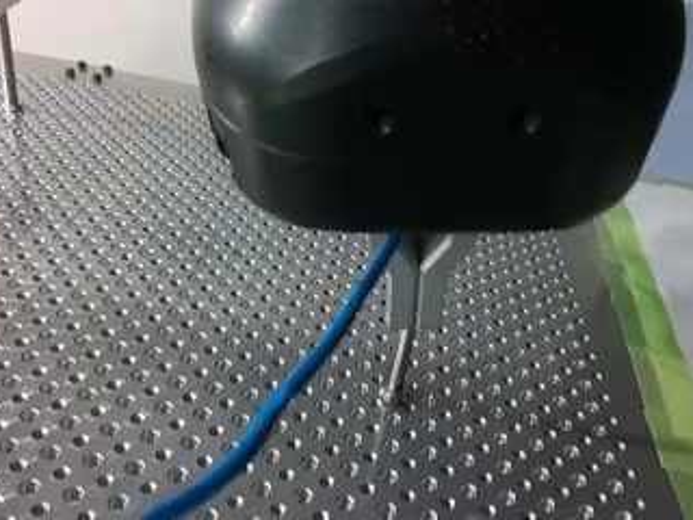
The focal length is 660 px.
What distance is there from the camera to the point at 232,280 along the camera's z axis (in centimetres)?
45.1

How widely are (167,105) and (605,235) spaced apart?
0.459m

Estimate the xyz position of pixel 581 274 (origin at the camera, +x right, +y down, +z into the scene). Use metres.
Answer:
(0.190, 0.011, 0.526)

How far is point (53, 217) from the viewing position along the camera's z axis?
1.594ft

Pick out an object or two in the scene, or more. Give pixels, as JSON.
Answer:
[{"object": "blue cable", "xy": [306, 369]}]

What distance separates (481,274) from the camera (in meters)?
0.503

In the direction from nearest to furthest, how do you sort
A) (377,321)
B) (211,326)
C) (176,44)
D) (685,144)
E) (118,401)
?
(118,401) < (211,326) < (377,321) < (685,144) < (176,44)

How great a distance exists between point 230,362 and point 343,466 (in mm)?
95

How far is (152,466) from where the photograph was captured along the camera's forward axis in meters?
0.312

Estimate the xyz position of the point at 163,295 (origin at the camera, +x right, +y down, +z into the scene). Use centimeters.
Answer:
(-11.7, 2.3, 42.4)

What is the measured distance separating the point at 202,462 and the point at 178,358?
75mm

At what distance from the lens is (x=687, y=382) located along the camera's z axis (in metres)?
0.427

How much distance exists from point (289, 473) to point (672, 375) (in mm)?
268

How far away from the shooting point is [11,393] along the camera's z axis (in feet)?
1.112

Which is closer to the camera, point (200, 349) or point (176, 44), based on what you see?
point (200, 349)

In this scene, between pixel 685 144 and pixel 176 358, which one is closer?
pixel 176 358

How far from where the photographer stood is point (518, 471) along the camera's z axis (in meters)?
0.340

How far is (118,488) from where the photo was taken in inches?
11.78
